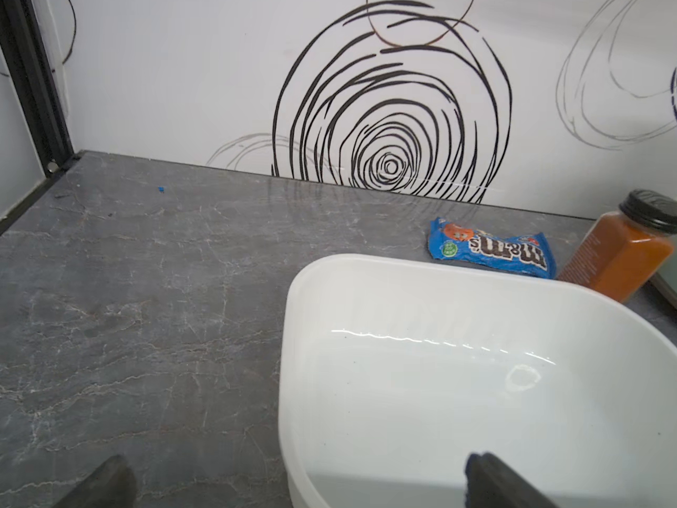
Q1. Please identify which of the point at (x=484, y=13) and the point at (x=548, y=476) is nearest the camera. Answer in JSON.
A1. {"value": "point at (x=548, y=476)"}

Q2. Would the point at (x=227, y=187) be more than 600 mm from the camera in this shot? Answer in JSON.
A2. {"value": false}

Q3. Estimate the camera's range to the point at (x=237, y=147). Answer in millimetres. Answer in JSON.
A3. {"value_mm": 467}

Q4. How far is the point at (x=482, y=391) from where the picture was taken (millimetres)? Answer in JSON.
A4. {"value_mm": 263}

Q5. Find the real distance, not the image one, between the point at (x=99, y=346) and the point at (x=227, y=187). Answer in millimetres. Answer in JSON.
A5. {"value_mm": 228}

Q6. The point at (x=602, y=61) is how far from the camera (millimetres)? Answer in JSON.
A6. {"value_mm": 470}

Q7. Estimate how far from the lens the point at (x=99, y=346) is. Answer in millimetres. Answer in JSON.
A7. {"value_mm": 221}

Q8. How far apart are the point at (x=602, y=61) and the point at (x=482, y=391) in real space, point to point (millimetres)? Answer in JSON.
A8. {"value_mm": 425}

